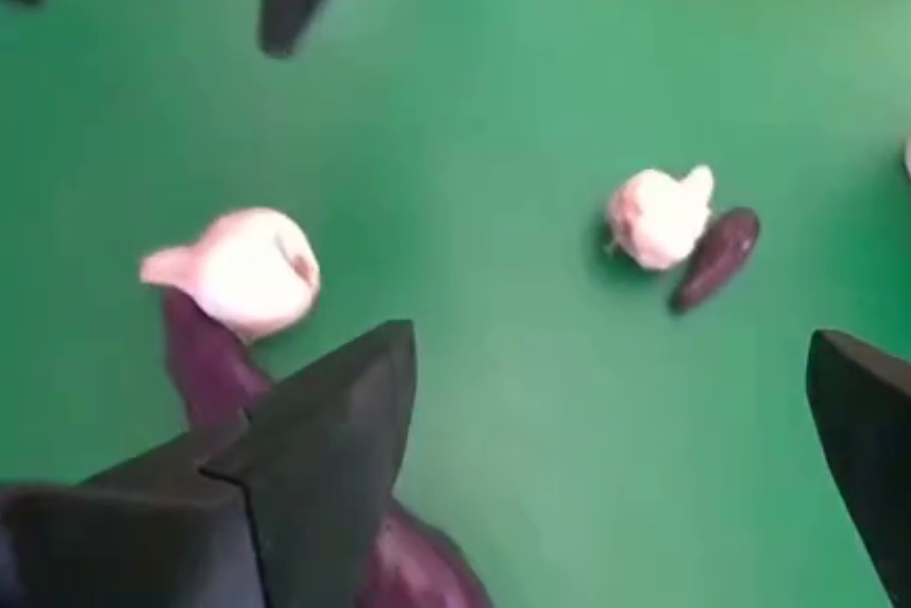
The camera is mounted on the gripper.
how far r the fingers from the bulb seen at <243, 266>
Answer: The gap is 0.168 m.
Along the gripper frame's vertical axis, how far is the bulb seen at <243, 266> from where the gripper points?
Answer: The gripper should go 0.034 m down.
